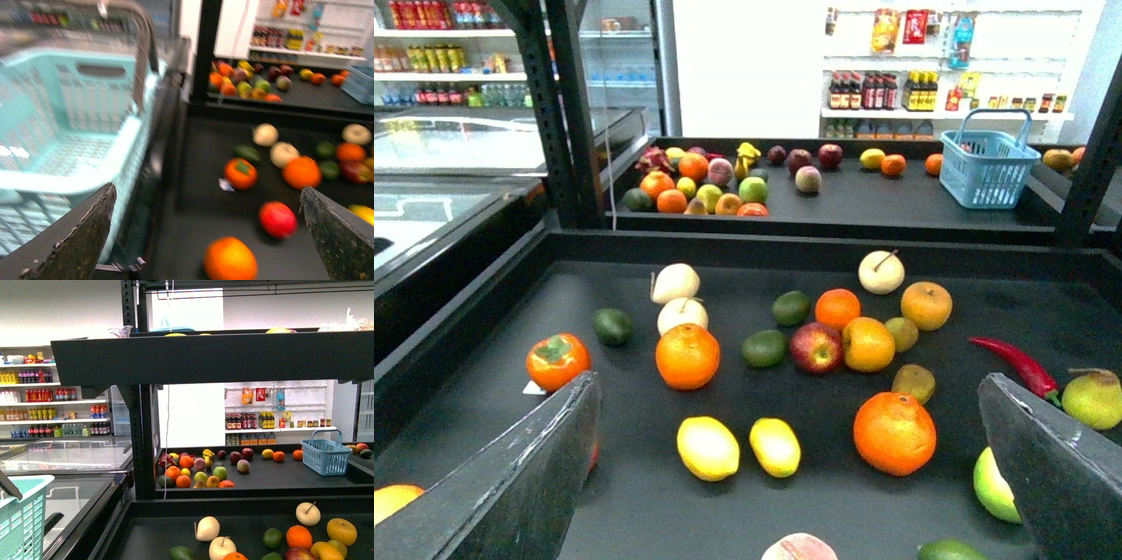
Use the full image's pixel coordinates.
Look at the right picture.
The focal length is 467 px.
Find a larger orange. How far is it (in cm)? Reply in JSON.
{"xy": [894, 433], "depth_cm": 55.3}
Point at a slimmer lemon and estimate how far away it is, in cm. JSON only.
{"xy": [773, 446], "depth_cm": 57.8}
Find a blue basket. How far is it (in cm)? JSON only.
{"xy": [988, 169], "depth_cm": 143.3}
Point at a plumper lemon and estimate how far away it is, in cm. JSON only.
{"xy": [710, 449], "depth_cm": 56.5}
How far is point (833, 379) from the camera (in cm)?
72.9
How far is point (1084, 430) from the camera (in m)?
0.08
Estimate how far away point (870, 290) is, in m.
0.96
